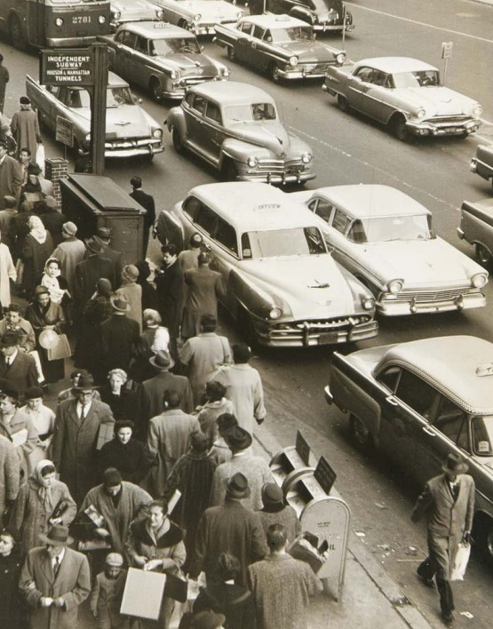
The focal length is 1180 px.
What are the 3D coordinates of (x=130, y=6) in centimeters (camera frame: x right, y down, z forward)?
(-299, -790, 3013)

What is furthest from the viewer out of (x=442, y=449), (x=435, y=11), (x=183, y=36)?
(x=435, y=11)

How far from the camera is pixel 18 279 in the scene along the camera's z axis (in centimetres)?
1356

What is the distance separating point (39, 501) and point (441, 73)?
23.7m

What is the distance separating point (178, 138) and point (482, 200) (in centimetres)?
616

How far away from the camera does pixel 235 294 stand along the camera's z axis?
14499 mm

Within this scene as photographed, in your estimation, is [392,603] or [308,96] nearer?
[392,603]

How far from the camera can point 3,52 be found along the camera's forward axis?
94.1 ft

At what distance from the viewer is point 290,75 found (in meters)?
27.4

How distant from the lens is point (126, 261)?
14208 millimetres

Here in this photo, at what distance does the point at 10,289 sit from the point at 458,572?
6913mm

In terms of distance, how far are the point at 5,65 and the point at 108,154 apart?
7.98 m

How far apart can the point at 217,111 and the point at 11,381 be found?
1172cm

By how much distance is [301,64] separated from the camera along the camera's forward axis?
90.0 feet

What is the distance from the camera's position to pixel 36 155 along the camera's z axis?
58.3ft

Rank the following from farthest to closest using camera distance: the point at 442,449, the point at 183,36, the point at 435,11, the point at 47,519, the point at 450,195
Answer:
the point at 435,11 > the point at 183,36 > the point at 450,195 > the point at 442,449 > the point at 47,519

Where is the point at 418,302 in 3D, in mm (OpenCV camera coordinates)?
(2210, -154, 15112)

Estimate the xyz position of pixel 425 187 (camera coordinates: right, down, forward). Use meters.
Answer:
(3.23, -2.30, 21.28)

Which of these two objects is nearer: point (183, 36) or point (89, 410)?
point (89, 410)

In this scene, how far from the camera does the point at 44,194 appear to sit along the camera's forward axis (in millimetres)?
15129

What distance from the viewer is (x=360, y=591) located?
970cm

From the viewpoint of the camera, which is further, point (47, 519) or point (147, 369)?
point (147, 369)

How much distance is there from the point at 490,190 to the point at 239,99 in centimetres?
480
